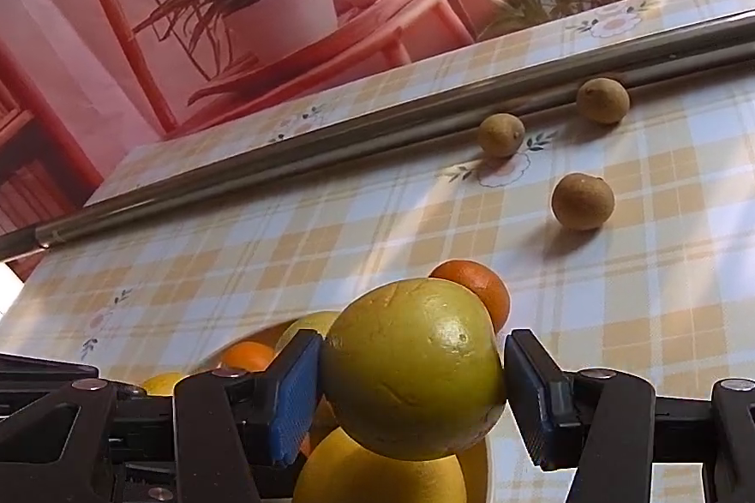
Operator: Would a person carrying the brown fruit at pixel column 584, row 200 over to the large yellow citrus at pixel column 412, row 382 have to move it toward the right or the left side of the photo?
Robot: Left.
Operator: To reach where the brown fruit at pixel column 584, row 200 sits, must the large yellow citrus at pixel column 412, row 382 move closer to the camera or farther from the camera?
Robot: Farther.
Operator: Quick check: is the large yellow citrus at pixel column 412, row 382 narrow enough for fingers that open to 70 mm? Return a boolean.
Robot: True
Operator: which way does the brown fruit at pixel column 584, row 200 move in the image to get to the large yellow citrus at pixel column 412, row 382, up or down?
Robot: Down.
Operator: if the fingers only open to 50 mm, is the brown fruit at pixel column 584, row 200 too wide for them? Return a boolean.
Robot: False
